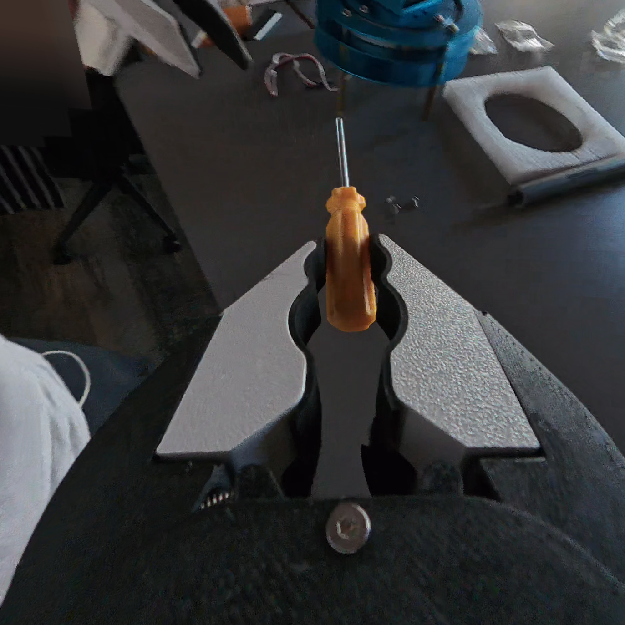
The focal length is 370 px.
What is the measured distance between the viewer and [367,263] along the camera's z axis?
0.449ft

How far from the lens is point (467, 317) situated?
0.090 meters

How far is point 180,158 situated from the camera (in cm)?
26.2

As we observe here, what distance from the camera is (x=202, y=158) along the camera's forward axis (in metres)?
0.262

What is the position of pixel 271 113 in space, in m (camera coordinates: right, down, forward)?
(-0.030, -0.165, 0.284)

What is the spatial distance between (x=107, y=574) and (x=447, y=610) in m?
0.042

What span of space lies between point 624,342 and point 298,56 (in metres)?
0.329

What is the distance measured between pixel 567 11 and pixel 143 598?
0.621 metres

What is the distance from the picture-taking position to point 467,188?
0.251m

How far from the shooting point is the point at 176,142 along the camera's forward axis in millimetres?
269

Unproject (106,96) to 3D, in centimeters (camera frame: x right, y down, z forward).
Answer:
(-52.3, -57.6, 96.3)

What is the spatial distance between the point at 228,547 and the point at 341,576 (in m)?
0.015

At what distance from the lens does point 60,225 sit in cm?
157.9

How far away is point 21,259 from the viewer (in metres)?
1.517

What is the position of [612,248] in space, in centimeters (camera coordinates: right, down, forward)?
(21.0, -4.7, 22.7)

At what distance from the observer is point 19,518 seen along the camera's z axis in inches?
9.51
